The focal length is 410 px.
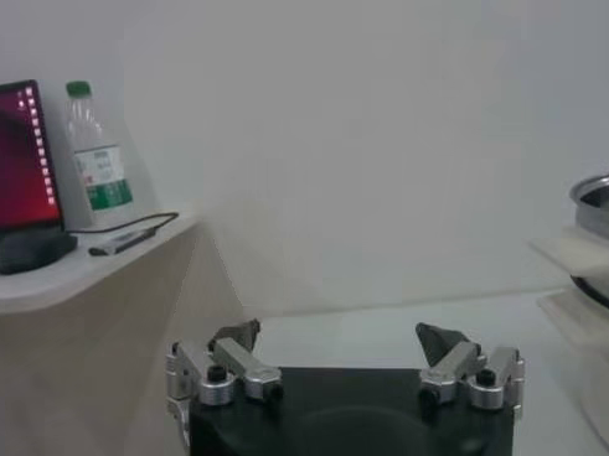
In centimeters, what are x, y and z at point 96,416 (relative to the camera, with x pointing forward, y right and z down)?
(90.1, -45.2, 41.1)

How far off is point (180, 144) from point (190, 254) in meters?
0.198

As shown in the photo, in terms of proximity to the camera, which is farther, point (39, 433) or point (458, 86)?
point (39, 433)

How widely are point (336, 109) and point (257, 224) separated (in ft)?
0.773

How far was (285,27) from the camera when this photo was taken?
0.626 m

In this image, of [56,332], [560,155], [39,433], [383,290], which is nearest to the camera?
[560,155]

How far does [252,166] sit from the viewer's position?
2.267ft

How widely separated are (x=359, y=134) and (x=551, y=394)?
0.433m

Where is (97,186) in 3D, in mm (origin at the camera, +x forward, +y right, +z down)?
(666, -330, -66)

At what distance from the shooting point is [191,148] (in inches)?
27.74

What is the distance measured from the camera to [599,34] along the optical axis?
21.55 inches

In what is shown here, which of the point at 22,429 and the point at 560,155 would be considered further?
the point at 22,429

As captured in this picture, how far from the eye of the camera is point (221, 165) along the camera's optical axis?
70.1 cm

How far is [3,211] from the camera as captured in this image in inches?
29.82

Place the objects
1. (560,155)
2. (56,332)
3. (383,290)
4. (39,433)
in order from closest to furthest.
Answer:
(560,155) < (383,290) < (56,332) < (39,433)

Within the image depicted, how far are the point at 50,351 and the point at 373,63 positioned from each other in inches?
33.93

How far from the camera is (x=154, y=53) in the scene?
2.222ft

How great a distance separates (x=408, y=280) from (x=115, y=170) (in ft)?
1.688

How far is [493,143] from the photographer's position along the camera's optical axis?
1.992ft

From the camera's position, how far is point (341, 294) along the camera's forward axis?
28.00 inches

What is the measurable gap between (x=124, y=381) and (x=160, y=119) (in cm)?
54.2

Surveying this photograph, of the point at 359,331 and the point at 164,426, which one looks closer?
the point at 359,331

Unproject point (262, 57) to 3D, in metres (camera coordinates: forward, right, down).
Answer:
(0.644, -0.066, -0.267)
